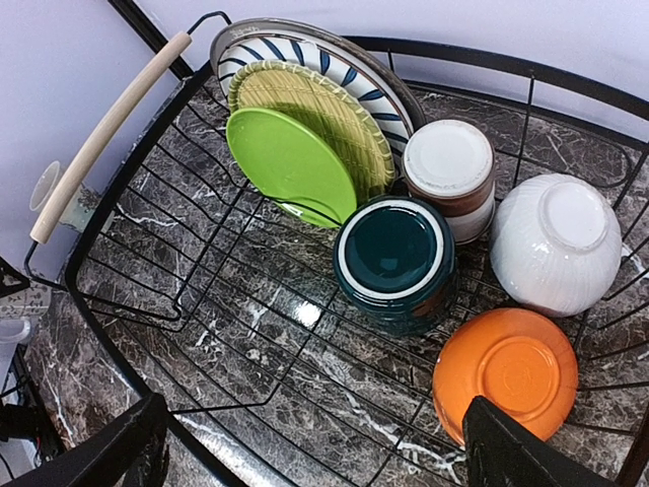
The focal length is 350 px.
- From the wrist camera's view, which side of the brown-banded cup faces toward the gripper: left or right?
- Left.
- With pixel x increasing to the right, is the image centre's x minus the brown-banded cup's x-coordinate positive or negative?
- Negative.
- If you had to nudge the upturned dark green mug into the gripper's reach, which direction, right or left, in the camera frame would you nudge it?
- Left.
